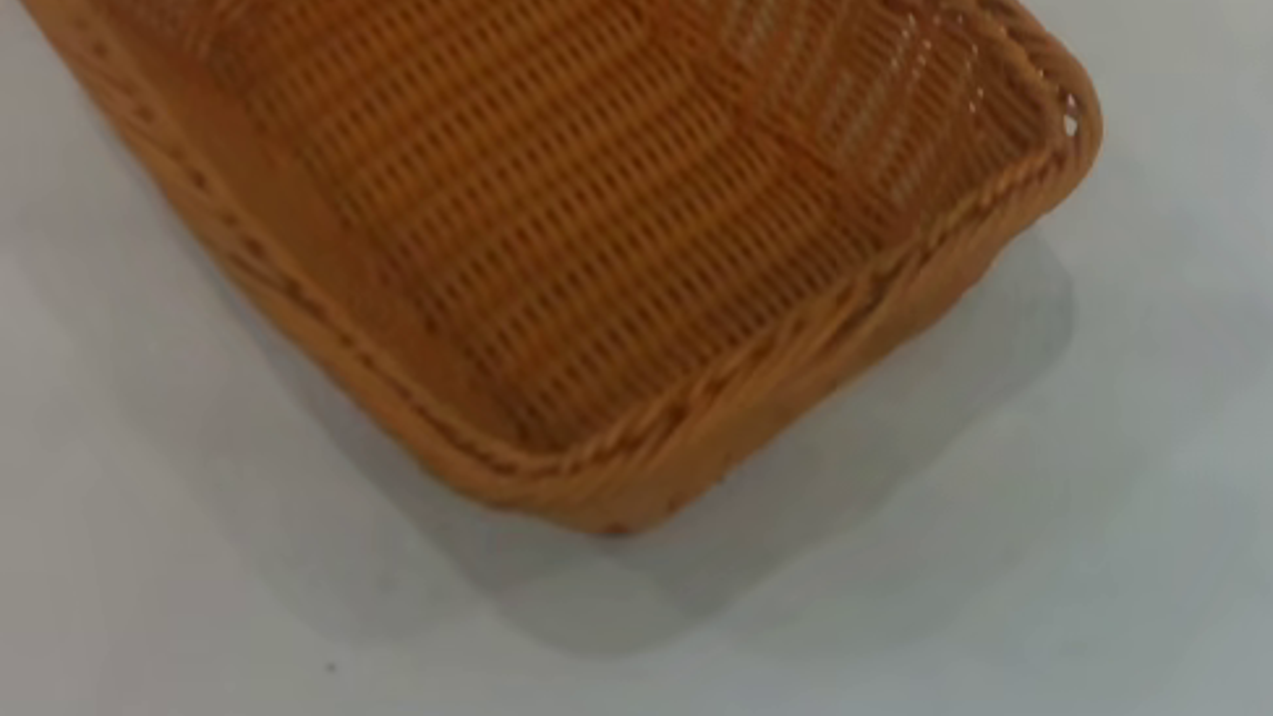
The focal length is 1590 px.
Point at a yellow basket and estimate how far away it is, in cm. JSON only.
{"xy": [563, 152], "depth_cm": 49.1}
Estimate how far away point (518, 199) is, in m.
0.48
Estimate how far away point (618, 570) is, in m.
0.45
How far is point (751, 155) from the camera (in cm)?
49.5
